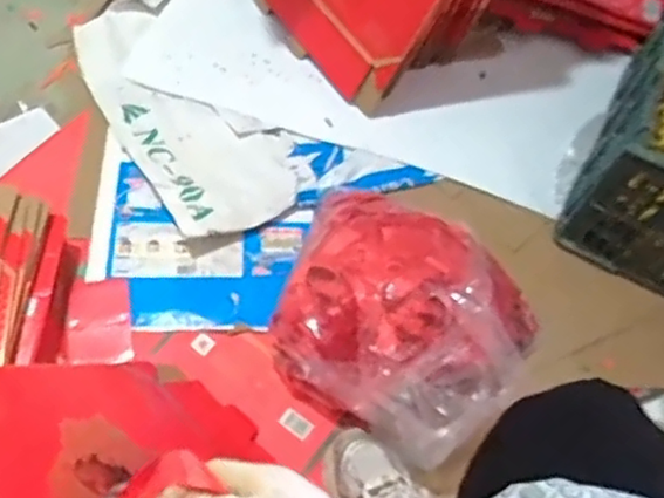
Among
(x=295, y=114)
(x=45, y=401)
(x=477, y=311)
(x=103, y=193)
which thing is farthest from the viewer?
(x=295, y=114)

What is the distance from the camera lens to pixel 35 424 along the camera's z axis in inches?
26.79

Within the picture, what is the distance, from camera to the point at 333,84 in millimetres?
1242

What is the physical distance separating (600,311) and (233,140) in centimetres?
61.4

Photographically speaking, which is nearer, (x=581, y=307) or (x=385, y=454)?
(x=385, y=454)

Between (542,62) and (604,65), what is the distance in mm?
107

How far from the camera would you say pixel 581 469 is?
1.743ft

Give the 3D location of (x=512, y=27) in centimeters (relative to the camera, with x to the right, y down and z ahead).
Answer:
(31.7, -38.9, 133.2)

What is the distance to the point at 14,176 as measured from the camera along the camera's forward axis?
1.12 m

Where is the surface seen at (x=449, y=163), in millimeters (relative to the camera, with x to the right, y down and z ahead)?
(185, -135, 1193)

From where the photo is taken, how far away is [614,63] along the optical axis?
1.37 metres

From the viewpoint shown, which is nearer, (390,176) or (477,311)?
(477,311)

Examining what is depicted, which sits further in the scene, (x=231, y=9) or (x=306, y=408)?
(x=231, y=9)

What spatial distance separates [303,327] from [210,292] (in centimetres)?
18.2

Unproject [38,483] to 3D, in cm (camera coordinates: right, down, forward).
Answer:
(-24.8, 19.8, 62.4)

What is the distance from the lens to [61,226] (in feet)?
3.24

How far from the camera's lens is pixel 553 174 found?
1241mm

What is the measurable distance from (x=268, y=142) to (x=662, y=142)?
57.6 cm

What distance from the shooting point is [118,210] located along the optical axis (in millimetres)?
1080

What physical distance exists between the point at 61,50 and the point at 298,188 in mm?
493

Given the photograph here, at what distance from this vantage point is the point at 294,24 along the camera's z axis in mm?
1273

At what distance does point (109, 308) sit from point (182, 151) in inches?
10.77

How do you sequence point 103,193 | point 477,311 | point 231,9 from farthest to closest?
point 231,9 → point 103,193 → point 477,311
